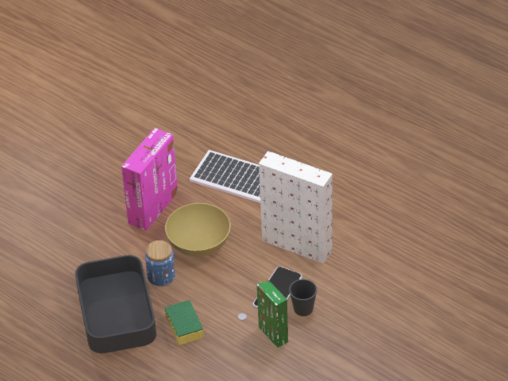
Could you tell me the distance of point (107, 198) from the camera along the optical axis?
5.382 metres

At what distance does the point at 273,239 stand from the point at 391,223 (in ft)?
1.128

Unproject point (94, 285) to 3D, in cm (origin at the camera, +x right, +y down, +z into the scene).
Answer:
(-43.9, 26.2, 514.4)

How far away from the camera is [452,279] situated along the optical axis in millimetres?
5123

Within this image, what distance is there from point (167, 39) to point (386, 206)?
99.3cm

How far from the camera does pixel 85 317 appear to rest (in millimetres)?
4983

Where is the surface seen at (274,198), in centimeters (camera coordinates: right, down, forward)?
(5.5, 2.1, 509.1)

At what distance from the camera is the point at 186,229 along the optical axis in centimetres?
526.8

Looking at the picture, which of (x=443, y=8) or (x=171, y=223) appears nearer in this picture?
(x=171, y=223)

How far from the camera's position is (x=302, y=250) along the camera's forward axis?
518.2cm

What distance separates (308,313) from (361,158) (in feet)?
2.049

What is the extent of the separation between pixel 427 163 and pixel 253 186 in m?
0.515

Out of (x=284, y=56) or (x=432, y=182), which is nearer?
(x=432, y=182)

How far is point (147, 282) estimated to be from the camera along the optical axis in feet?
16.889

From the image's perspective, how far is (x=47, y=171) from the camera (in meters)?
5.467

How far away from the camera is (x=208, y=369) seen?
4927mm

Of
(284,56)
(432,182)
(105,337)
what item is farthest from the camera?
(284,56)
